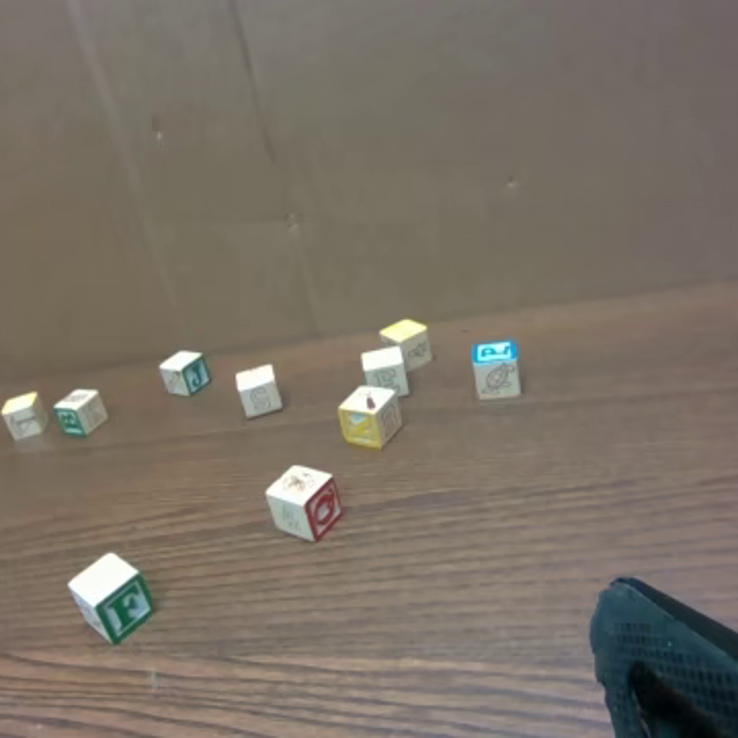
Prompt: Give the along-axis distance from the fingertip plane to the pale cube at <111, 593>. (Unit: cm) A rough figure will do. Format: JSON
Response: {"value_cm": 19}

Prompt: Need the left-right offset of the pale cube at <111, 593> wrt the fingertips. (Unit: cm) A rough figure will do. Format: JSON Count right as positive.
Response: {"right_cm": -9}

